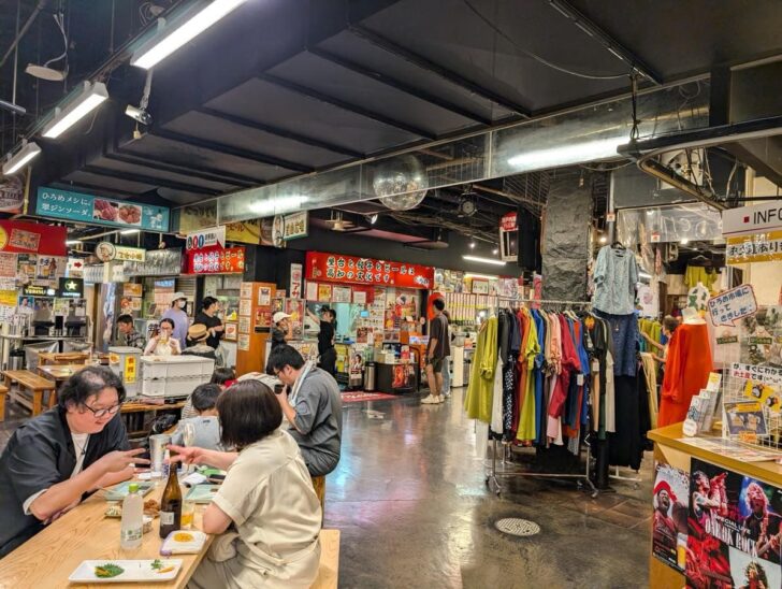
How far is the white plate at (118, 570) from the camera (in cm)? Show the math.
Edges: (72, 571), (180, 569)
Actual span ≈ 37.6 cm
Span in pixels = √((180 − 72)² + (571 − 569)²) = 108 px
Focal length ≈ 520 px
Depth = focal length × actual span / span in pixels = 520 × 37.6 / 108 = 181.0 cm
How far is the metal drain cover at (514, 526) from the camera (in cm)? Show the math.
Edges: (494, 522), (540, 531)
Actual span ≈ 39.6 cm
Span in pixels = √((540 − 494)² + (531 − 522)²) = 47 px
Depth = focal length × actual span / span in pixels = 520 × 39.6 / 47 = 438.1 cm
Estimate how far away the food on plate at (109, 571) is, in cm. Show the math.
Edges: (94, 571), (124, 569)
Actual span ≈ 10.5 cm
Span in pixels = √((124 − 94)² + (571 − 569)²) = 30 px
Depth = focal length × actual span / span in pixels = 520 × 10.5 / 30 = 182.0 cm
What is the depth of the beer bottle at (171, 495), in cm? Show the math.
Edges: (172, 462), (167, 536)
Actual span ≈ 31.1 cm
Span in pixels = √((172 − 167)² + (536 − 462)²) = 74 px
Depth = focal length × actual span / span in pixels = 520 × 31.1 / 74 = 218.5 cm
